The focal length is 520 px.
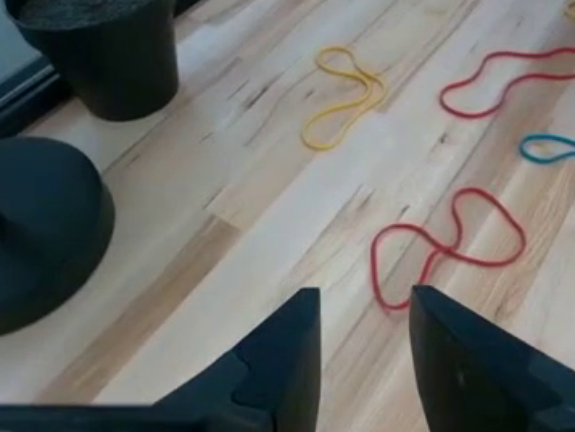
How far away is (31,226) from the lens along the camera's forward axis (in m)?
0.347

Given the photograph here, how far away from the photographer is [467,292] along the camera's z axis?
1.015 ft

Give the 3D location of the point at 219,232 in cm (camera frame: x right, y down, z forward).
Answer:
(-4.5, 1.2, 35.9)

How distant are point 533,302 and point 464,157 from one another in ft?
0.399

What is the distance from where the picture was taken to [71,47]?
367 millimetres

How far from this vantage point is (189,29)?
50.7cm

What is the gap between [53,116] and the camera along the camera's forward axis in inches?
17.68

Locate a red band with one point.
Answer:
(450, 247)

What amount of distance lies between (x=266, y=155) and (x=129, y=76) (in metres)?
0.118

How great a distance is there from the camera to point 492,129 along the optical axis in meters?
0.387

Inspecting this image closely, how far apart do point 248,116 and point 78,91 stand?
13.4cm

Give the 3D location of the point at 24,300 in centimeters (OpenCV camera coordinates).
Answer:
(-15.5, 5.0, 31.8)

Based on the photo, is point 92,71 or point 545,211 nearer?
point 545,211

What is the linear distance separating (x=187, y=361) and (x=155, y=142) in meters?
0.188

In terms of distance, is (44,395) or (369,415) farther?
(44,395)

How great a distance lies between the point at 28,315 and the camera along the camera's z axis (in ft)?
1.067

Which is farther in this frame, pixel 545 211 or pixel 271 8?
pixel 271 8

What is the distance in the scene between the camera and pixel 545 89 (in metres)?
0.408
